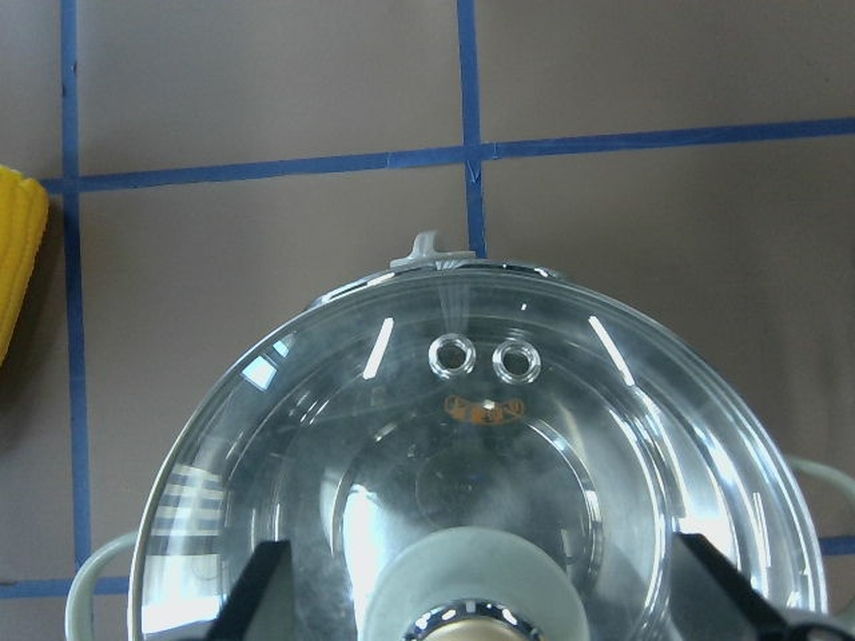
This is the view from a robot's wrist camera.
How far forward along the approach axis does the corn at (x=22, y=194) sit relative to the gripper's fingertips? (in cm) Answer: 19.0
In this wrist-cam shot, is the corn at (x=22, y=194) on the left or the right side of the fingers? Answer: left
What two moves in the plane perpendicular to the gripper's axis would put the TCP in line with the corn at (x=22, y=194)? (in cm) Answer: left by 23.8; up by 11.1
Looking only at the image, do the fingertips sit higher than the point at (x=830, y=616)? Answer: yes
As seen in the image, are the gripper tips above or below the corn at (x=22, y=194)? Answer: below
